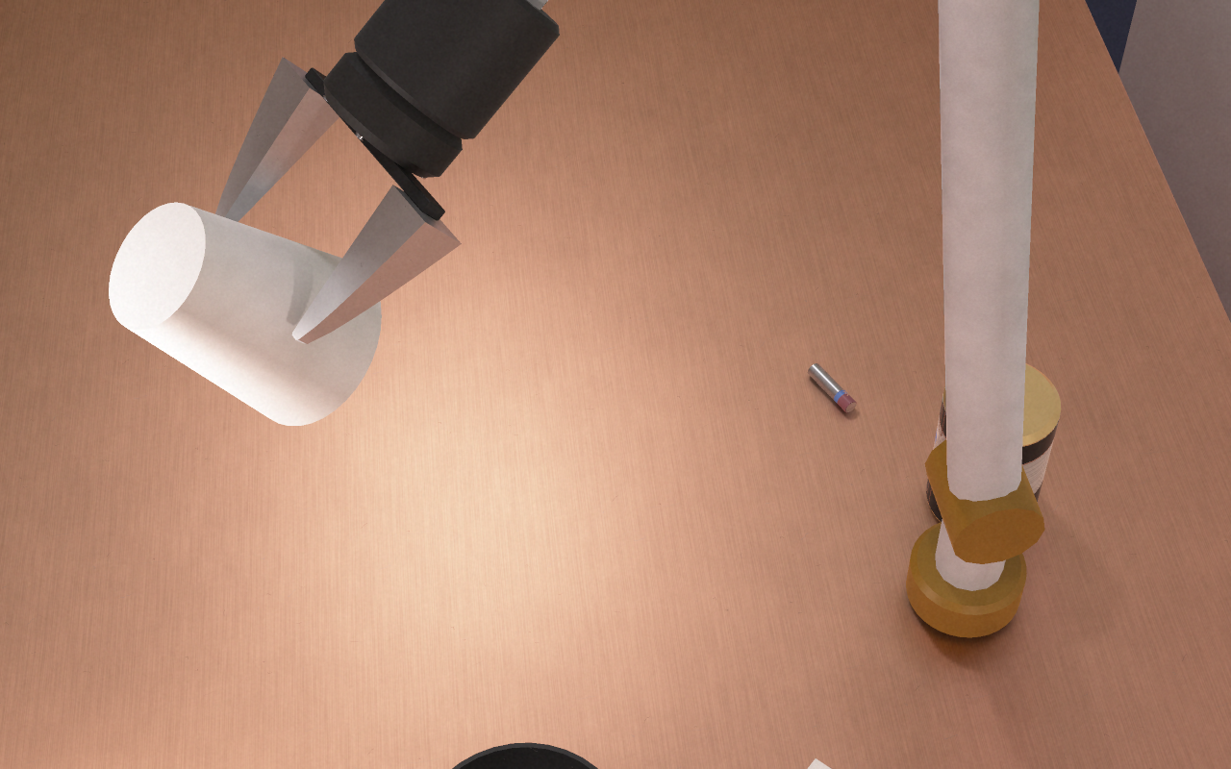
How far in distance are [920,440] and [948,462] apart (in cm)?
19.7

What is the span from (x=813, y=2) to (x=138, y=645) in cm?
80.6

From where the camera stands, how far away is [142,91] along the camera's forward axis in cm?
150.2

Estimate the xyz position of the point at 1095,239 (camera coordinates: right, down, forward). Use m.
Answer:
(0.369, -0.111, 1.360)

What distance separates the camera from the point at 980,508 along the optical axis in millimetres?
1043

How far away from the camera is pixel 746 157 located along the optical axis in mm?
1430

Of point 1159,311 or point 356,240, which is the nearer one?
point 356,240

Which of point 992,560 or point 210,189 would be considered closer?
point 992,560

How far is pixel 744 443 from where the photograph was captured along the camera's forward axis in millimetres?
1244

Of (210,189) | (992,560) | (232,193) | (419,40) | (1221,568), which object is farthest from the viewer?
(210,189)

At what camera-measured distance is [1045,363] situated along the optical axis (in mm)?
1283

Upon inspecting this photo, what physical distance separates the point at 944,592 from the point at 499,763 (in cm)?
30.1

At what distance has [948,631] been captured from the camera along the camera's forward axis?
1133 mm

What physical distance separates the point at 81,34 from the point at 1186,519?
100.9 centimetres

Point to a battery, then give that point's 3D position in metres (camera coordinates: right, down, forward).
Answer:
(832, 387), at (0.155, 0.002, 1.261)

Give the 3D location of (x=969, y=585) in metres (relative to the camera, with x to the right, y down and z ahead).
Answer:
(0.224, 0.127, 1.116)

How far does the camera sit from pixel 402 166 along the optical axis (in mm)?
800

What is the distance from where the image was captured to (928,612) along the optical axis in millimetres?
1133
